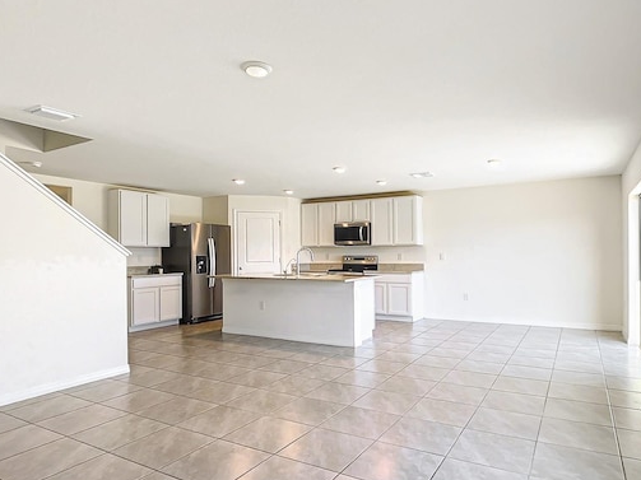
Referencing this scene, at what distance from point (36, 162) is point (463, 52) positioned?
16.5 ft

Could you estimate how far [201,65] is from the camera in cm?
253

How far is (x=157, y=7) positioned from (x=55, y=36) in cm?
68

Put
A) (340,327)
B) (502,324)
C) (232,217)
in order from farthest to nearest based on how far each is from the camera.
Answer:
(232,217) > (502,324) > (340,327)

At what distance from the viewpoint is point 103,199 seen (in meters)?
6.84

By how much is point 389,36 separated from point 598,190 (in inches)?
205

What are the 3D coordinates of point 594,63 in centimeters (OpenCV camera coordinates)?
(159, -103, 235)

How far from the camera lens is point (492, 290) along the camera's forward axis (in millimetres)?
6646

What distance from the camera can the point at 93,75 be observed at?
272 cm

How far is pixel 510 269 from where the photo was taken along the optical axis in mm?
6489

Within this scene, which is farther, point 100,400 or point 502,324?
point 502,324

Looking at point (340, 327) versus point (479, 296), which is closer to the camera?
point (340, 327)

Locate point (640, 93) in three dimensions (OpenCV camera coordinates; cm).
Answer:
(220, -101, 275)

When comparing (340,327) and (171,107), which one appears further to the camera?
(340,327)

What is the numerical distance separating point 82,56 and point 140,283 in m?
4.63

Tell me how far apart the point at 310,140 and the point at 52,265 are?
2.52 m

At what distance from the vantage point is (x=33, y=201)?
3694 mm

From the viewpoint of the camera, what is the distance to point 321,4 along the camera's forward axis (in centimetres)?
188

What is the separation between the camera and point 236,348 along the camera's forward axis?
17.3 feet

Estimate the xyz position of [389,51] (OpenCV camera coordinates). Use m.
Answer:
(0.38, -1.03, 2.29)

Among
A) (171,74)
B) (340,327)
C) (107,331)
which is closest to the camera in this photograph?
(171,74)

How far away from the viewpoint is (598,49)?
7.20 ft

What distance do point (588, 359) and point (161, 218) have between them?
6.48 m
